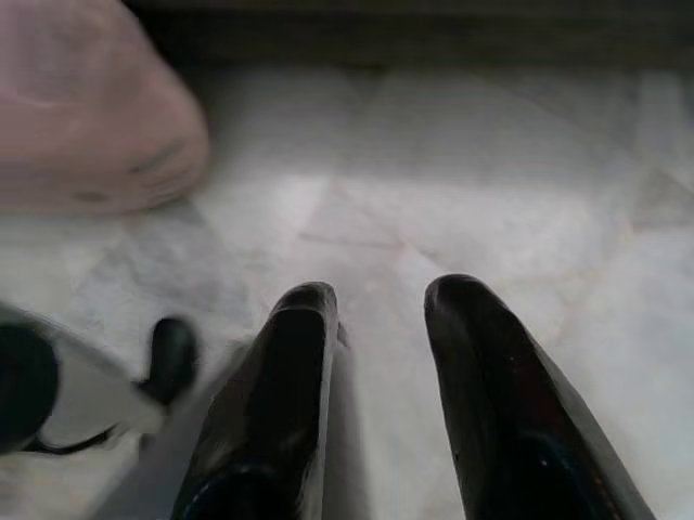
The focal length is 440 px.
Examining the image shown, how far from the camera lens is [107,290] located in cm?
64.3

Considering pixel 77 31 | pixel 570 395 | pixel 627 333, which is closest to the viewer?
pixel 570 395

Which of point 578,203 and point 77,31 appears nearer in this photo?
point 77,31

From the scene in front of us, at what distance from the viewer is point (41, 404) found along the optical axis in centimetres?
33.0

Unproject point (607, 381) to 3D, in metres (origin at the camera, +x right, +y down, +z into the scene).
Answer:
(0.360, 0.178, 0.602)

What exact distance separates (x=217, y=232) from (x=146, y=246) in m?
0.107

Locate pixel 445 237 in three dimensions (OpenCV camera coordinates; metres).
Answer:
(0.140, -0.022, 0.626)

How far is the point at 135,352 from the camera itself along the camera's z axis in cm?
63.5

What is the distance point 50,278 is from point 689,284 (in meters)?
0.920

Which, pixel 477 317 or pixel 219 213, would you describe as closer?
pixel 477 317

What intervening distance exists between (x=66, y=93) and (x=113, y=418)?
30.7cm

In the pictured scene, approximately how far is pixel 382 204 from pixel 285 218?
141 mm

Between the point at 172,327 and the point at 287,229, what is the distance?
214 millimetres

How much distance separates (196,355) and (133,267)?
0.529 feet

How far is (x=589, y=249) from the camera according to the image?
2.022ft

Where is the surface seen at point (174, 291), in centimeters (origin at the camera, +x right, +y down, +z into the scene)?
(-25.2, 5.6, 63.7)

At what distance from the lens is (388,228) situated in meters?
0.630

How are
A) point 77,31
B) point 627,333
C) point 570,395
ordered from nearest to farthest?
1. point 570,395
2. point 77,31
3. point 627,333

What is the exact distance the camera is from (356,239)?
2.068 feet

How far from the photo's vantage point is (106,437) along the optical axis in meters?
0.442

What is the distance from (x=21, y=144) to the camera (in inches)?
15.90

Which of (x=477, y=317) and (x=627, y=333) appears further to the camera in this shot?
(x=627, y=333)

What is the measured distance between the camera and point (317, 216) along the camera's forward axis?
0.637 m
